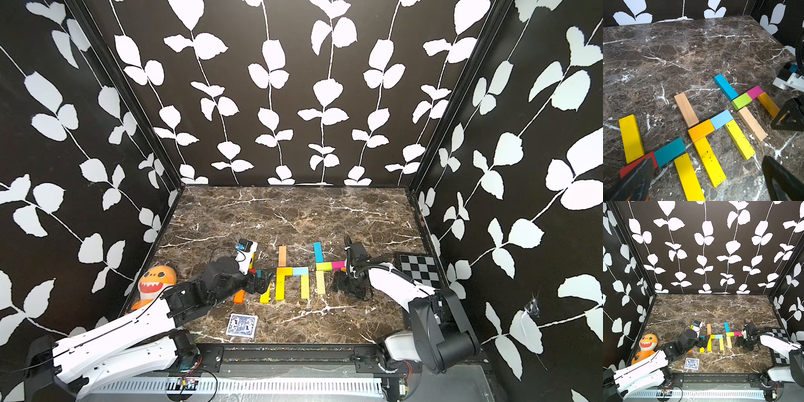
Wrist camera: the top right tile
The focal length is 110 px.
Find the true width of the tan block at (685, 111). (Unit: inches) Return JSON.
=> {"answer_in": 1.2}
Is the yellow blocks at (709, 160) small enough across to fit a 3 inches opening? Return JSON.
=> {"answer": true}
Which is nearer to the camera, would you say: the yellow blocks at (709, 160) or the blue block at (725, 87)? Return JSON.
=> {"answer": "yellow blocks"}
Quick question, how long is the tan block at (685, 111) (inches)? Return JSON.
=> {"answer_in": 3.6}
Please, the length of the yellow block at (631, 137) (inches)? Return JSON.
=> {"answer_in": 3.5}
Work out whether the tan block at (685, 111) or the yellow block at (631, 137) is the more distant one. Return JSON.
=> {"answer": "tan block"}
